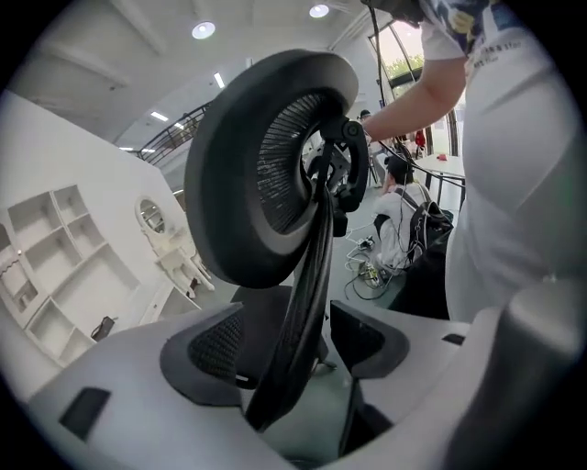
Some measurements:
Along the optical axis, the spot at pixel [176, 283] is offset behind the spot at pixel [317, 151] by 46.4in.
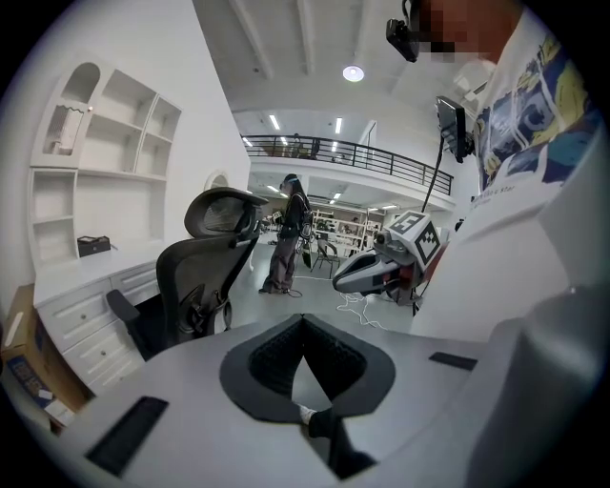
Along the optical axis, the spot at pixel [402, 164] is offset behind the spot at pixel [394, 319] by 87.3in.
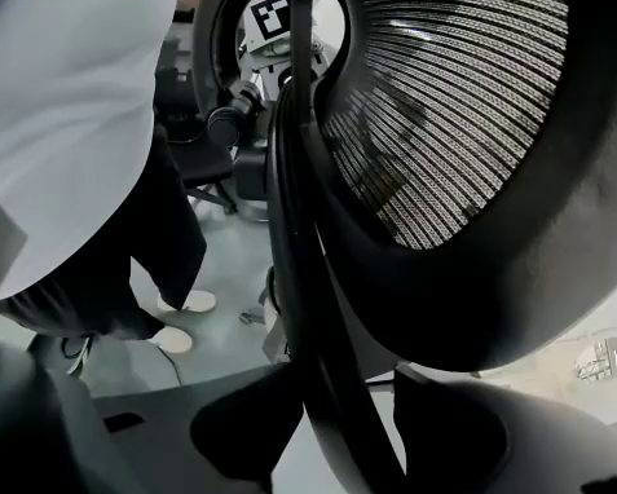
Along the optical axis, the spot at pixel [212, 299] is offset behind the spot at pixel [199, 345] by 6.3in.
